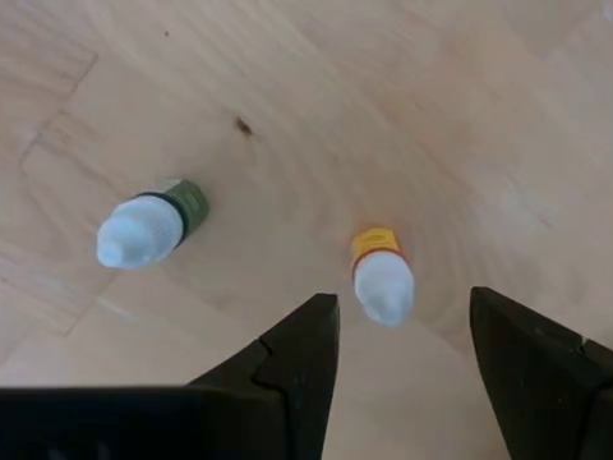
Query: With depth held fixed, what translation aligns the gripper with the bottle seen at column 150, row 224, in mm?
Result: 67 to the left, then 20 up
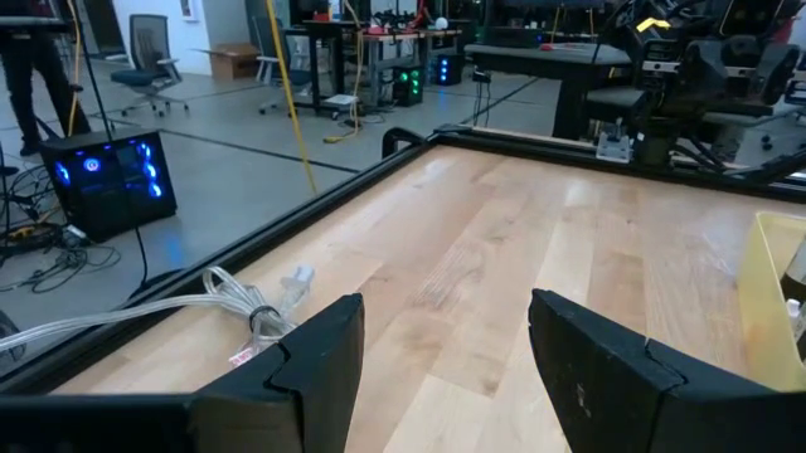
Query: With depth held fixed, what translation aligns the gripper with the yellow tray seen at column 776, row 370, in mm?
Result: 218 to the right, then 111 down
